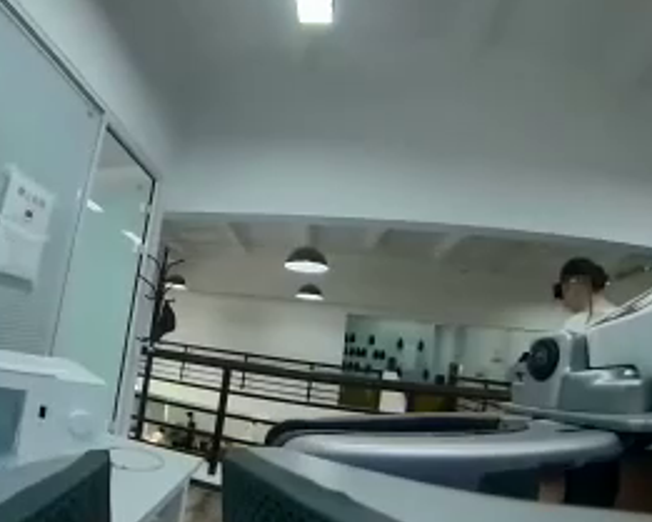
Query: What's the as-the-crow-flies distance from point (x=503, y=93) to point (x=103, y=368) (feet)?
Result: 12
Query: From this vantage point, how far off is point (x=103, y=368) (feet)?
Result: 7
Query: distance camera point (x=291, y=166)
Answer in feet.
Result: 9
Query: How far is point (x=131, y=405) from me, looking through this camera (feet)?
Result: 8
